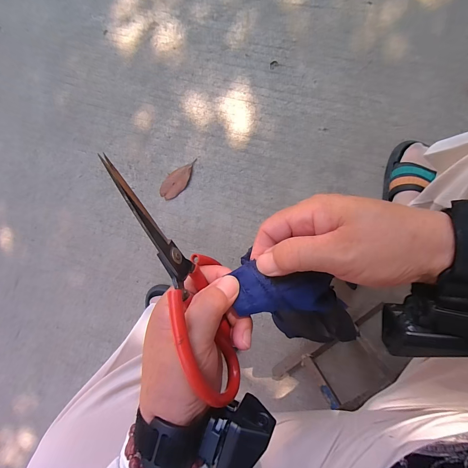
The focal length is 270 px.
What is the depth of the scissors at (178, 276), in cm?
19.9
